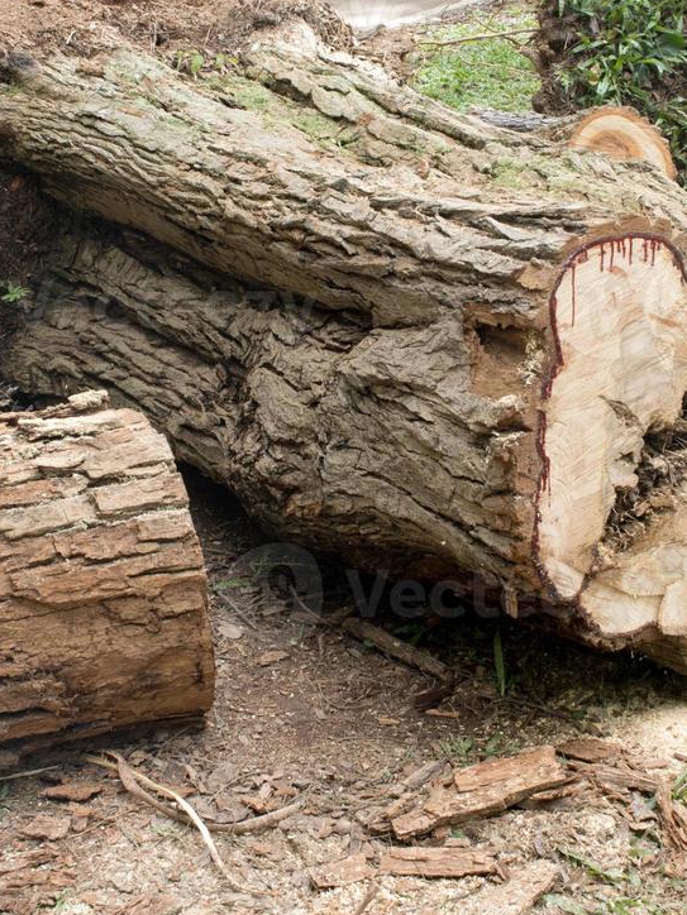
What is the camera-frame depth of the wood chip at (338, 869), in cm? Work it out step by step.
Edges: (309, 882), (372, 864)
True size across the view ≈ 14.0 cm
Size in the image = √((372 - 309)² + (882 - 864)²) = 66 px
Focal length ≈ 1490 px
Distance = focal length · true size / size in the image = 1490 · 14.0 / 66 = 316.1 cm
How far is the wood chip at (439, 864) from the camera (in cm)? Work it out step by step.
Edges: (378, 861), (500, 864)
True size across the view ≈ 26.4 cm
Size in the image = √((500 - 378)² + (864 - 861)²) = 122 px
Distance = focal length · true size / size in the image = 1490 · 26.4 / 122 = 322.4 cm
